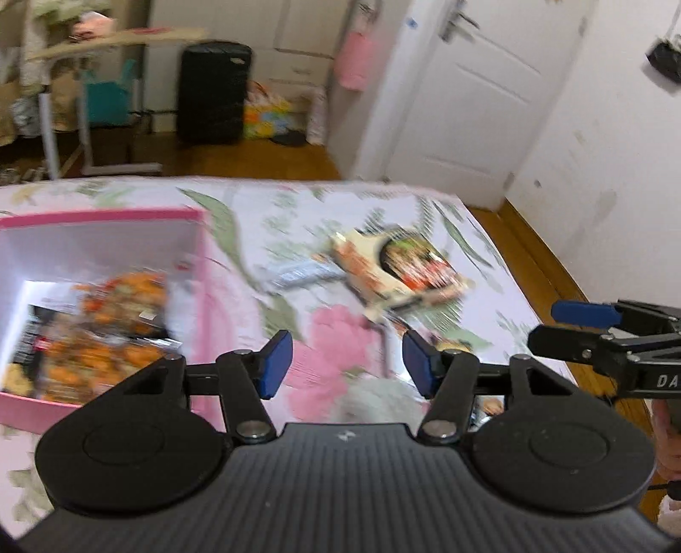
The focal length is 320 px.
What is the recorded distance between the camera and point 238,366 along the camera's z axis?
9.4cm

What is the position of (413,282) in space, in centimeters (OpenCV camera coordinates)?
(8.5, 2.4, 39.0)

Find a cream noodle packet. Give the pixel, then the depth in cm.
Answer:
(404, 272), 39.5 cm

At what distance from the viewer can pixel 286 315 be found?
352 millimetres

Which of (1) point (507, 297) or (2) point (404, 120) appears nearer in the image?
(1) point (507, 297)

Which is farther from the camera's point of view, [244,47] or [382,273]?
[244,47]

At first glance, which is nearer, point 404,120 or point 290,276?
point 290,276

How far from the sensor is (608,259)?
1.153 m

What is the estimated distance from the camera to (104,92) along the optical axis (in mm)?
955

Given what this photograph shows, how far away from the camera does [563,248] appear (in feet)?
4.651

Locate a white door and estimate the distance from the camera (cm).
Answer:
(468,94), 125.2 cm

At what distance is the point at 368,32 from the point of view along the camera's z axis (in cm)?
121.7

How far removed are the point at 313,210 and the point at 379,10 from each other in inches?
49.63

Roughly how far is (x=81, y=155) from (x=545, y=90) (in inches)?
88.58

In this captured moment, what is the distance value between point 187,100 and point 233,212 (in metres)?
1.207

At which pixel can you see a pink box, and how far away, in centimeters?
[201, 272], 24.3 centimeters

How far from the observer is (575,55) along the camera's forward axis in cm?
110.2

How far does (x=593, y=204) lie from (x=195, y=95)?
6.676 ft

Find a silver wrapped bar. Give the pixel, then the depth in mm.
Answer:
(302,272), 382 mm

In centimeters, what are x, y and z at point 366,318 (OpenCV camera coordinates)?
(2.6, 6.8, 38.7)

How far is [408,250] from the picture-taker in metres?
0.428
